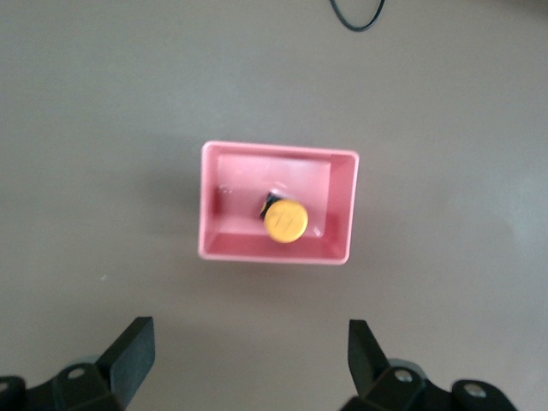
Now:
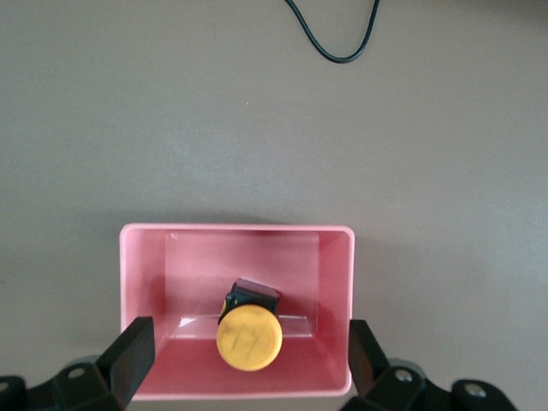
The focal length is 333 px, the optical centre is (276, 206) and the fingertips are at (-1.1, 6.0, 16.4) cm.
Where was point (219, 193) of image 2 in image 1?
[259, 127]
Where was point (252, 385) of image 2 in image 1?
[283, 256]
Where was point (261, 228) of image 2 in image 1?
[294, 149]
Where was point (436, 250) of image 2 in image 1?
[414, 180]
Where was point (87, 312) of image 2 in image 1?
[160, 211]
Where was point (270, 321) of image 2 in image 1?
[300, 209]
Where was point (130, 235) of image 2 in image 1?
[209, 149]
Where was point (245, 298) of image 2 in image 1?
[281, 198]
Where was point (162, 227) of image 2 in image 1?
[229, 145]
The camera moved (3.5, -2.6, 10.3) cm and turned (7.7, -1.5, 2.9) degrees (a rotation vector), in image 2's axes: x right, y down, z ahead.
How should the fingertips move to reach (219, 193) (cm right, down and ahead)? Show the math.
In image 1: (259, 127)
Lens distortion: small
Corrected for the turn = (259, 127) rotated by (-7.7, 1.5, -2.9) degrees = (265, 174)
Disparity in x = 265 − 219 = 46 px
Pixels from centre = 265 − 276 = -11 px
Depth = (focal length × move right − pixels from centre × move ahead) ÷ disparity = (333 × 3.5 − (-11) × 10.3) ÷ 46 = (1165.5 − (-113.3)) ÷ 46 = 1278.8 ÷ 46 = 27.8 cm
Right of the camera = (x − centre x) × depth ÷ focal length = (219 − 276) × 27.8 ÷ 333 = -4.8 cm
Down from the camera = (y − centre y) × depth ÷ focal length = (193 − 206) × 27.8 ÷ 333 = -1.1 cm
From the fingertips = (right, down, depth) − fingertips = (-4.8, -1.1, 27.8) − (-1.1, 6.0, 16.4) = (-3.7, -7.1, 11.4) cm
Would closing now pinch that exact spot? no
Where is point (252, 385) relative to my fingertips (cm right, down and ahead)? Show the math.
In image 1: (283, 256)
Lens distortion: small
Corrected for the turn = (283, 256) rotated by (-7.7, 1.5, -2.9) degrees = (296, 302)
Disparity in y = 302 − 385 = -83 px
Pixels from centre = 302 − 206 = 96 px
Depth = (focal length × move down − pixels from centre × move ahead) ÷ disparity = (333 × (-2.6) − 96 × 10.3) ÷ (-83) = (-865.8 − 988.8) ÷ (-83) = -1854.6 ÷ (-83) = 22.3 cm
Right of the camera ≈ -1.6 cm
Down from the camera ≈ 12.1 cm
From the fingertips = (right, down, depth) − fingertips = (-1.6, 12.1, 22.3) − (-1.1, 6.0, 16.4) = (-0.5, 6.1, 5.9) cm
Would closing now pinch that exact spot? no
